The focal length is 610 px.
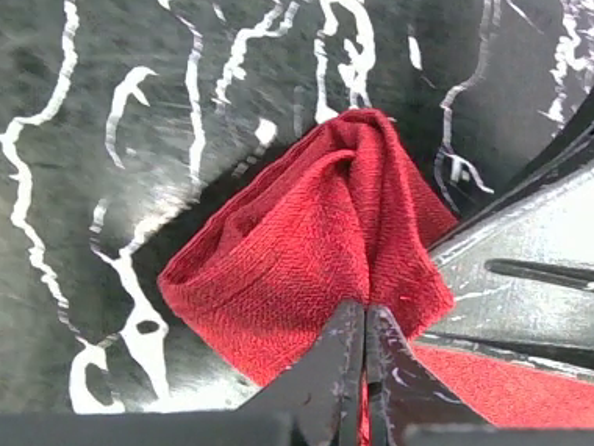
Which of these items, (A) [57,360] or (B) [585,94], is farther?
(B) [585,94]

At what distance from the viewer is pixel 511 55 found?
0.219m

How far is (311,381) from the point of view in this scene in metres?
0.095

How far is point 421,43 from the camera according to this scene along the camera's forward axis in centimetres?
20.4

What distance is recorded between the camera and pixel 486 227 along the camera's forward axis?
14.0cm

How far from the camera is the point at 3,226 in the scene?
0.163 m

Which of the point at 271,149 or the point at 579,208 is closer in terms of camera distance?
the point at 579,208

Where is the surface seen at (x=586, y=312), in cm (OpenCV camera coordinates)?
(7.3, 2.2, 14.4)

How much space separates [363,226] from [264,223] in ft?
0.086

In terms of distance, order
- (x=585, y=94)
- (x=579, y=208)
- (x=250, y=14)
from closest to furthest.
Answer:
(x=579, y=208)
(x=250, y=14)
(x=585, y=94)

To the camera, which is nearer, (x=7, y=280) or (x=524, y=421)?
(x=7, y=280)

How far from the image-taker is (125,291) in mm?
174

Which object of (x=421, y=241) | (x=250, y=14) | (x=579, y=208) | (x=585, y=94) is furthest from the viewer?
(x=585, y=94)

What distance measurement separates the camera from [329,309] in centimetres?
15.0

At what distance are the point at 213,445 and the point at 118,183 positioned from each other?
147mm

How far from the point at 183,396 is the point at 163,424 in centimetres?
15.4

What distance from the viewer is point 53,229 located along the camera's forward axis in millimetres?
167

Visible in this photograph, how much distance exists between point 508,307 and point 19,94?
5.23 inches

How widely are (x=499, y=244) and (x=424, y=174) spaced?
2.77 inches

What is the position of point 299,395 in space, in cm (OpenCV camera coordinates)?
(0.0, 2.5, 8.9)

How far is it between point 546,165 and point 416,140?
6.0 cm

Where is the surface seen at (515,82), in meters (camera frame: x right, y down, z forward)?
(0.081, -0.052, 0.220)

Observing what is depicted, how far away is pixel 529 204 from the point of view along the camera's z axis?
138 millimetres
